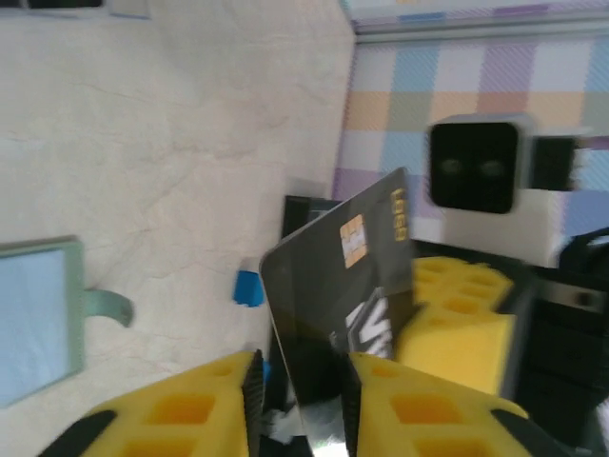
Say which is more distant from the camera: the dark card near (343,287) or the point at (137,292).
The point at (137,292).
Say which is more distant from the camera: the point at (221,19) or the point at (577,352).
The point at (221,19).
Say which is more distant from the camera: the point at (476,168) or the point at (527,295).
The point at (476,168).
Say which is more distant from the camera: the point at (155,100) or the point at (399,210).
The point at (155,100).
how far between the point at (577,352) and the dark card near (343,287)
About 4.8 inches.
Q: distance between the point at (399,210) and the point at (476,168)?
About 3.1 inches.
